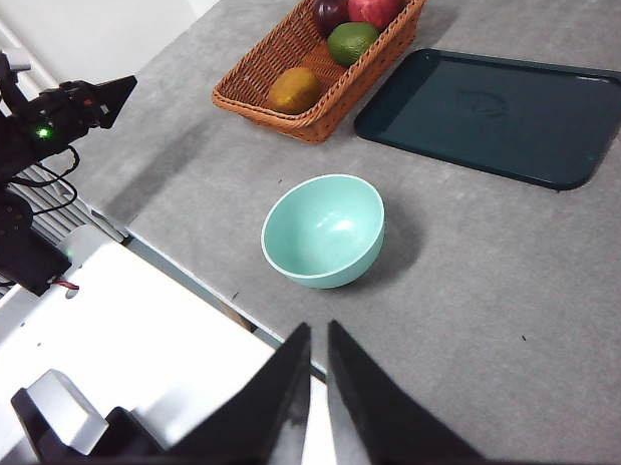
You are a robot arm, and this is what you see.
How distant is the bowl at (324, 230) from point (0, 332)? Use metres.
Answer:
0.420 m
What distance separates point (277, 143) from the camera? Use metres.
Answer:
0.596 m
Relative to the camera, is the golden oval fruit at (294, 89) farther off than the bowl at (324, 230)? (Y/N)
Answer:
Y
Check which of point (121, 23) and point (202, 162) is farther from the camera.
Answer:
Point (121, 23)
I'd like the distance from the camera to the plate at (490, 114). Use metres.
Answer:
0.492 m
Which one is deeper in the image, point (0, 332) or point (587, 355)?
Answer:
Point (0, 332)
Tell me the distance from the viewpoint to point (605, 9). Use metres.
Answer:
0.531 m
